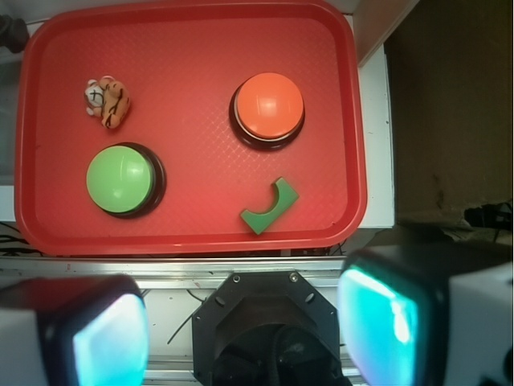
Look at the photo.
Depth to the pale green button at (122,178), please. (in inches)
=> 10.7 inches
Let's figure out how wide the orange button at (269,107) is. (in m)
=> 0.075 metres
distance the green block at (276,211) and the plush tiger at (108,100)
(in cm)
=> 22.0 centimetres
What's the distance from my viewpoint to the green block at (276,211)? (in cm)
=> 29.3 centimetres
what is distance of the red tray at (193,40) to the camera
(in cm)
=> 31.4 centimetres
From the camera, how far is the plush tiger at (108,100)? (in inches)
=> 11.1 inches
